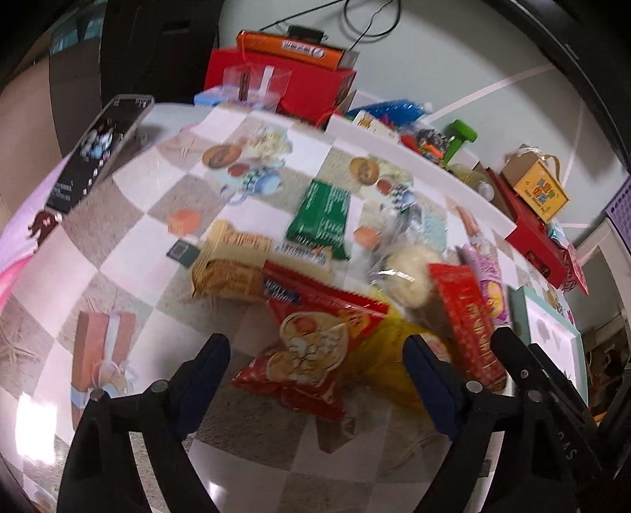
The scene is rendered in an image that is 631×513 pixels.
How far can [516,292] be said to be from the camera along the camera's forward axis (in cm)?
26.3

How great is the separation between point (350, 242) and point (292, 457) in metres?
0.185

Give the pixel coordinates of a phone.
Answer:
(98, 154)

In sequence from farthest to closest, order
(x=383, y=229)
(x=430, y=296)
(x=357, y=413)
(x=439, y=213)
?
(x=439, y=213) → (x=383, y=229) → (x=430, y=296) → (x=357, y=413)

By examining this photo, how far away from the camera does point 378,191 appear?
10.81 inches

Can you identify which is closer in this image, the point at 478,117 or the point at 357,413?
the point at 357,413

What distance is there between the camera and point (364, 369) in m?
0.132

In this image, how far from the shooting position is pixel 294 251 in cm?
15.2

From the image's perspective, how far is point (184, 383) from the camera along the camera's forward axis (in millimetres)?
69

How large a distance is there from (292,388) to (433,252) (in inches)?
6.34

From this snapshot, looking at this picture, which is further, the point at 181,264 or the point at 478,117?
the point at 478,117

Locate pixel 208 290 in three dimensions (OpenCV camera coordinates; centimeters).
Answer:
(-6.4, 1.1, 13.8)

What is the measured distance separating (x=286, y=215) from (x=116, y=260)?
15.5cm

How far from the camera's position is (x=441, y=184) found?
343 millimetres

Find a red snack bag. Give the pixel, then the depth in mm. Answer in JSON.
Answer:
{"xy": [315, 347], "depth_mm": 108}

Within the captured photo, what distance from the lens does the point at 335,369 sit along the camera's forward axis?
10.6cm

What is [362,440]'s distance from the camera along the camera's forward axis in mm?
133

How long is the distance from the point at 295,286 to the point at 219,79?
529 mm

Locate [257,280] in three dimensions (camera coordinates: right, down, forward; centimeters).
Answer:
(-3.3, 0.5, 14.0)
